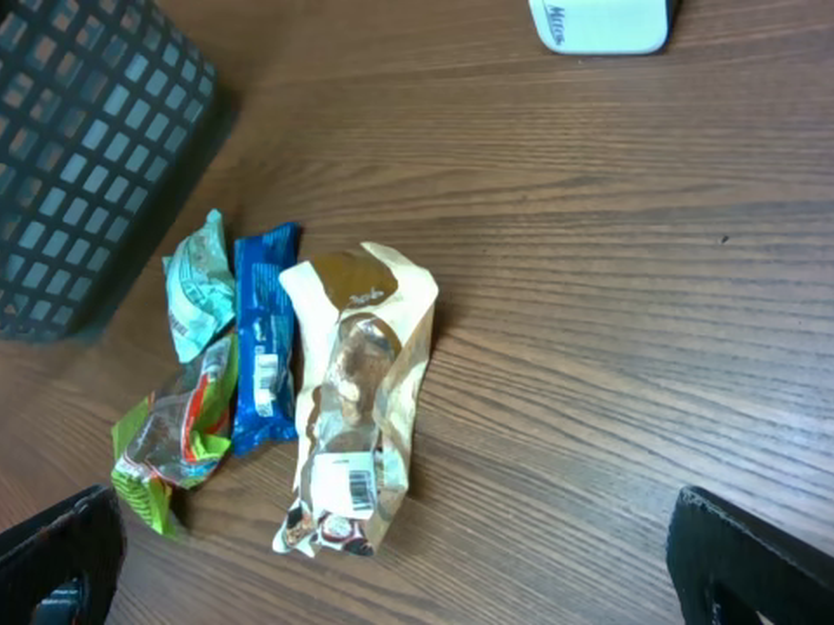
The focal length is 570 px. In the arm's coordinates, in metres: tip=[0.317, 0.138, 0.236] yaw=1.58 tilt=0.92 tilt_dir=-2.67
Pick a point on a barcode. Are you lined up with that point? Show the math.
Barcode: at (360, 486)
Where the gripper would land if lowered straight down: (629, 523)
Gap right in the picture ≈ -0.139 m
Gap up in the picture ≈ 0.019 m
Picture right, in the arm's axes = (cos(yaw), sin(yaw)) = (cos(1.58), sin(1.58)) = (-0.009, 1.000)
Picture up, in the arm's axes = (-sin(yaw), cos(yaw)) = (-1.000, -0.009)
Move = gap right * picture right + gap up * picture up = -0.139 * (-0.009, 1.000) + 0.019 * (-1.000, -0.009) = (-0.018, -0.139) m
New position = tip + move = (0.317, 0.138) + (-0.018, -0.139) = (0.299, -0.001) m
Distance to move = sqrt((-0.018)^2 + (-0.139)^2) = 0.140 m
Lined up (within 0.02 m)? 0.140 >= 0.02, so no
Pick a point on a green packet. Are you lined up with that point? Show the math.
Green packet: at (172, 434)
Where the gripper would land if lowered straight down: (629, 523)
Gap right in the picture ≈ -0.309 m
Gap up in the picture ≈ 0.060 m
Picture right, in the arm's axes = (cos(yaw), sin(yaw)) = (cos(1.58), sin(1.58)) = (-0.009, 1.000)
Picture up, in the arm's axes = (-sin(yaw), cos(yaw)) = (-1.000, -0.009)
Move = gap right * picture right + gap up * picture up = -0.309 * (-0.009, 1.000) + 0.060 * (-1.000, -0.009) = (-0.057, -0.310) m
New position = tip + move = (0.317, 0.138) + (-0.057, -0.310) = (0.260, -0.172) m
Distance to move = sqrt((-0.057)^2 + (-0.310)^2) = 0.315 m
Lined up (within 0.02 m)? 0.315 >= 0.02, so no
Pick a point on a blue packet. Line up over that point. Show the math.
Blue packet: at (264, 252)
Where the gripper would land if lowered straight down: (629, 523)
Gap right in the picture ≈ -0.253 m
Gap up in the picture ≈ 0.208 m
Picture right, in the arm's axes = (cos(yaw), sin(yaw)) = (cos(1.58), sin(1.58)) = (-0.009, 1.000)
Picture up, in the arm's axes = (-sin(yaw), cos(yaw)) = (-1.000, -0.009)
Move = gap right * picture right + gap up * picture up = -0.253 * (-0.009, 1.000) + 0.208 * (-1.000, -0.009) = (-0.206, -0.255) m
New position = tip + move = (0.317, 0.138) + (-0.206, -0.255) = (0.111, -0.117) m
Distance to move = sqrt((-0.206)^2 + (-0.255)^2) = 0.328 m
Lined up to begin with (within 0.02 m)? 0.328 >= 0.02, so no
